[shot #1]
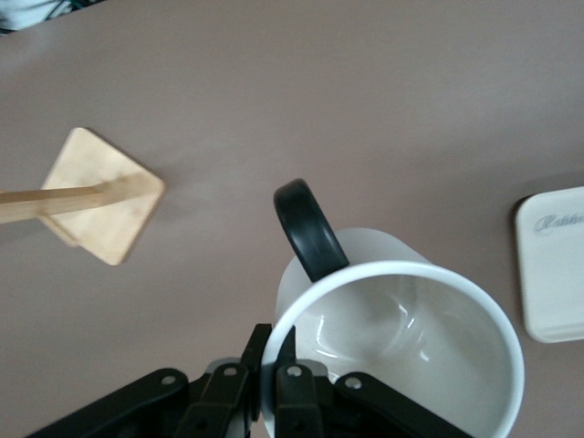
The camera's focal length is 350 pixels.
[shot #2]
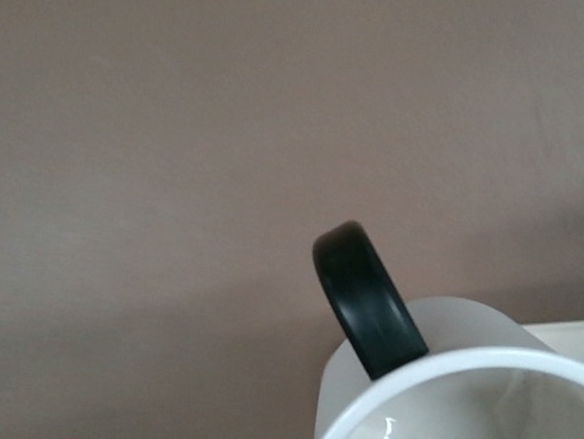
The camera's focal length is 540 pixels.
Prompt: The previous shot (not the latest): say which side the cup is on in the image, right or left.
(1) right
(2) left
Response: 1

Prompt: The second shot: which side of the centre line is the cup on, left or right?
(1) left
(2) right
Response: 2

